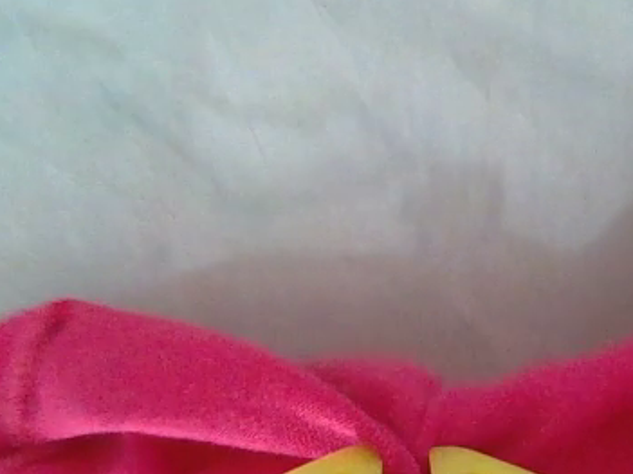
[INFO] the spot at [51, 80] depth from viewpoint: 0.216m
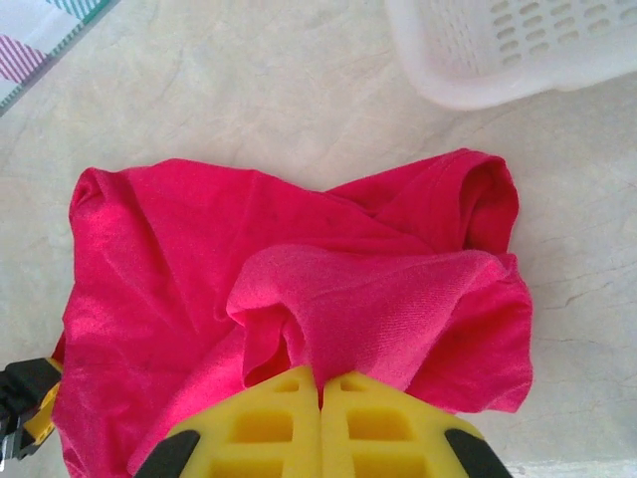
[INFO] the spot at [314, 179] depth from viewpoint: 0.335m
